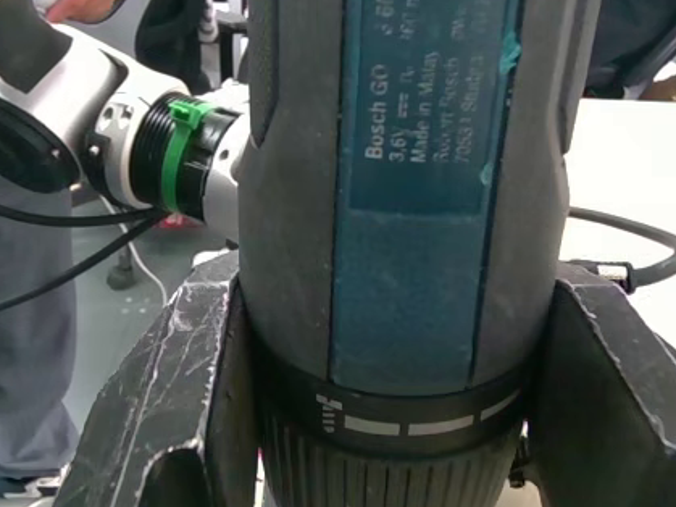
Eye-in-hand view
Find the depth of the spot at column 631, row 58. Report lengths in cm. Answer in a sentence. The spot at column 631, row 58 lies at roughly 108.3 centimetres from the camera.
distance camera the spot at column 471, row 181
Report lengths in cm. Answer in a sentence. From the lens, the spot at column 471, row 181 is about 6.1 centimetres away.
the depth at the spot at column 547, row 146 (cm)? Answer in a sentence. From the viewpoint of this photo, the spot at column 547, row 146 is 6.2 centimetres away.
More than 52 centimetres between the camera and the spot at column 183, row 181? no
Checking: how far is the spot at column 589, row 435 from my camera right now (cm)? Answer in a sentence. From the lens, the spot at column 589, row 435 is about 6.8 centimetres away.
